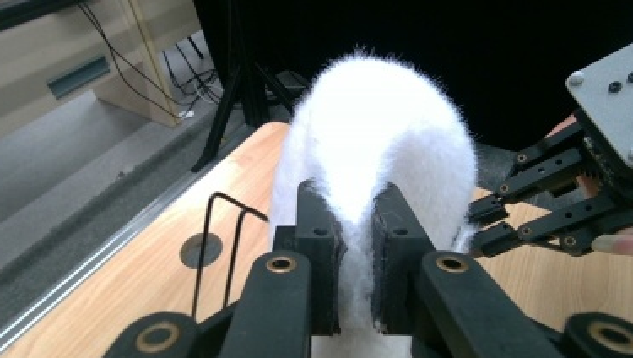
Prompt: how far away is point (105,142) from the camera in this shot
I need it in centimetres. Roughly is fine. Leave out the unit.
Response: 156

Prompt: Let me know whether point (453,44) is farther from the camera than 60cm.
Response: Yes

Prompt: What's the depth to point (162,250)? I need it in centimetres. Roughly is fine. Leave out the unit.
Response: 42

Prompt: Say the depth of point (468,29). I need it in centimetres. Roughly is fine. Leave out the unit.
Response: 116

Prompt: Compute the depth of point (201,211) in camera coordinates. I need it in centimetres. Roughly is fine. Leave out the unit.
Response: 46

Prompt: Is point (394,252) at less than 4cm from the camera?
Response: No

